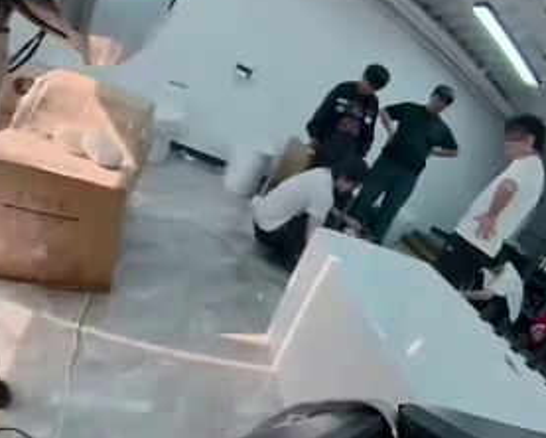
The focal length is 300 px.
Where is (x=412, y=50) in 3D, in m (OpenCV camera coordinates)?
(1.570, -2.183, 3.242)

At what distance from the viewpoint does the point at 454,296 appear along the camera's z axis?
115.2cm

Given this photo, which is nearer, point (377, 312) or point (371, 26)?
point (377, 312)

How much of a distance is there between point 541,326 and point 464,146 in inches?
122.00

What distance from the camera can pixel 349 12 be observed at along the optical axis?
3038 millimetres

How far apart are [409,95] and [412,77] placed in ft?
0.773

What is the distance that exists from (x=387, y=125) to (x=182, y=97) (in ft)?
6.514

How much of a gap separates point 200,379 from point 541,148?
203.0 cm

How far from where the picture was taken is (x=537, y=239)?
2.639 m

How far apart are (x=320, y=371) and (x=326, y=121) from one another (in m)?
2.059

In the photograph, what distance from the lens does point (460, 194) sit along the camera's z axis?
4213mm

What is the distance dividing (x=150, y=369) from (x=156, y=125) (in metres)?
2.147

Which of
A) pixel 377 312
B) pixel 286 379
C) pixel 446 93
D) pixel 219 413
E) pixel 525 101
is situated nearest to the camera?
pixel 377 312

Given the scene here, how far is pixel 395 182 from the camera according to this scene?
268.1cm

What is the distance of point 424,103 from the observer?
3.528 metres

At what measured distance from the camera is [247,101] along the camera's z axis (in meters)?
3.347

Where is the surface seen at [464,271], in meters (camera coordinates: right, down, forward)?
(1.060, 0.288, 1.423)

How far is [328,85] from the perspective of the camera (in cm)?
335.6

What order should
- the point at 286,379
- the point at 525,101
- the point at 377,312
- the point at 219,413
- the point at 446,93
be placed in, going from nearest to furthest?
the point at 377,312
the point at 219,413
the point at 286,379
the point at 446,93
the point at 525,101

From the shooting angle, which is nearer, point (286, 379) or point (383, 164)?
point (286, 379)

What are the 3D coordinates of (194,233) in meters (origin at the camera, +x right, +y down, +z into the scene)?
(-0.500, 0.089, 1.997)

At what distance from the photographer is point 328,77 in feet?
10.883
